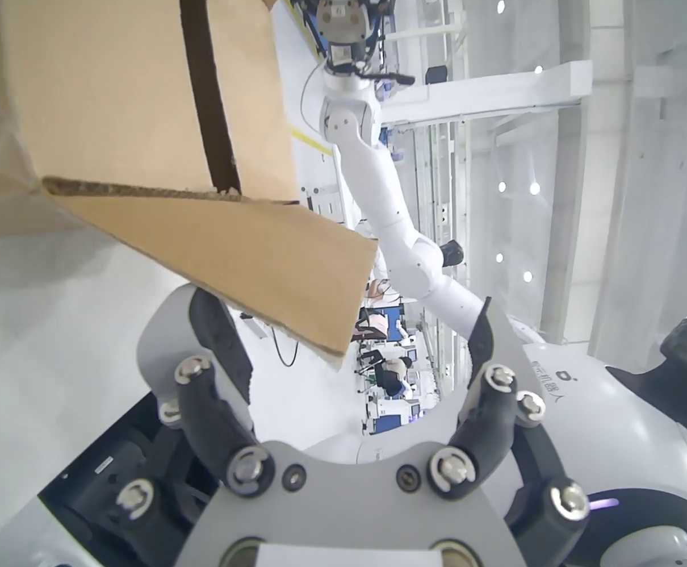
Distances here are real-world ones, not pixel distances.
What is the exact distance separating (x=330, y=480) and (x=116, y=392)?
0.32m

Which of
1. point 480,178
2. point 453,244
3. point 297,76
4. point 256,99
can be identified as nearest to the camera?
point 256,99

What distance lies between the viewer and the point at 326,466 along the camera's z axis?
6.1cm

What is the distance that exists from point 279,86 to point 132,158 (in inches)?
10.67

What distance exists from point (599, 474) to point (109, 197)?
455 millimetres

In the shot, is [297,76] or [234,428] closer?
[234,428]

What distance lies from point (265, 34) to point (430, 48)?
21.067 feet

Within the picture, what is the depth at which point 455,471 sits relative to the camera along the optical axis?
55mm

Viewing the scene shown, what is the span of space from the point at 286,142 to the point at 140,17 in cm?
21.9

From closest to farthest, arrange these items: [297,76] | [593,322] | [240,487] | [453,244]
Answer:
[240,487], [453,244], [297,76], [593,322]

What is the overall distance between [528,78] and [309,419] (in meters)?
5.88

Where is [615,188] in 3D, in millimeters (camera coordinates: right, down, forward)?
(4178, -1461, 3782)

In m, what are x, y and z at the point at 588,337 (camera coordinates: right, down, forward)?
(4.640, 1.024, 4.785)

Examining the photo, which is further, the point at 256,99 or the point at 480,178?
the point at 480,178

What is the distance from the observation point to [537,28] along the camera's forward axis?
3.85m

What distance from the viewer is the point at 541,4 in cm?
365.0

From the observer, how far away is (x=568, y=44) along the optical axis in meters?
3.50

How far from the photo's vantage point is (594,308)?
14.873ft

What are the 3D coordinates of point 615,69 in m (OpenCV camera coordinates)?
(3.710, -2.948, 3.174)

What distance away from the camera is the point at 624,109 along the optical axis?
3.33 metres

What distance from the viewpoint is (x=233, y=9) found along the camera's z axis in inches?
9.47

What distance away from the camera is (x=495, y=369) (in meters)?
0.08
